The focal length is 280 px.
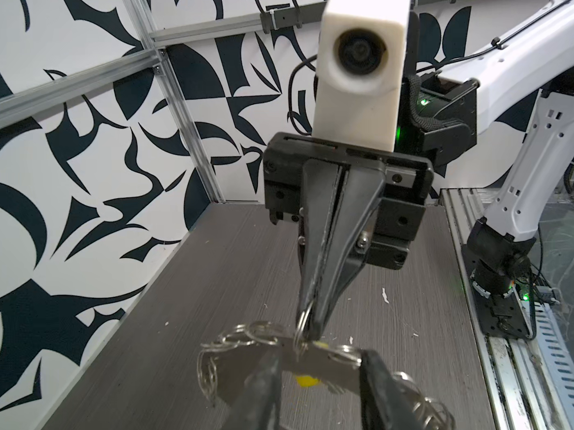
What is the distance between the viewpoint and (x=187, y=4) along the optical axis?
660 mm

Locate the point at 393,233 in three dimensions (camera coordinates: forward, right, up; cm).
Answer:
(16.9, 6.9, -1.1)

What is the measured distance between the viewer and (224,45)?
688 millimetres

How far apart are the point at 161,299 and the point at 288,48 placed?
2.036ft

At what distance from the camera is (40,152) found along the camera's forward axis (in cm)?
54.2

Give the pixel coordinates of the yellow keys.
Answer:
[306,381]

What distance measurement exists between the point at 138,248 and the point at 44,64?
38.3 centimetres

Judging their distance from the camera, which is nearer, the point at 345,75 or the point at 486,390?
the point at 345,75

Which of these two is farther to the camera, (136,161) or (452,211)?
(136,161)

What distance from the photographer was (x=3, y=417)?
1.649 feet

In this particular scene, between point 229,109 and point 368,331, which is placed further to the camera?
point 229,109

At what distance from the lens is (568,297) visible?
43.8cm

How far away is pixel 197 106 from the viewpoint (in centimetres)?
81.3

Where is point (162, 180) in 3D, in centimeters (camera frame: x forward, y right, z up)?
(79.5, -33.3, 8.9)

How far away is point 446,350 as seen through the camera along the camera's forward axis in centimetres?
43.3

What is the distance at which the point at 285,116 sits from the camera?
0.748 meters

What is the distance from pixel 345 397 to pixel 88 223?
1.942ft

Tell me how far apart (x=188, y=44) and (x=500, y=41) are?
27.37 inches
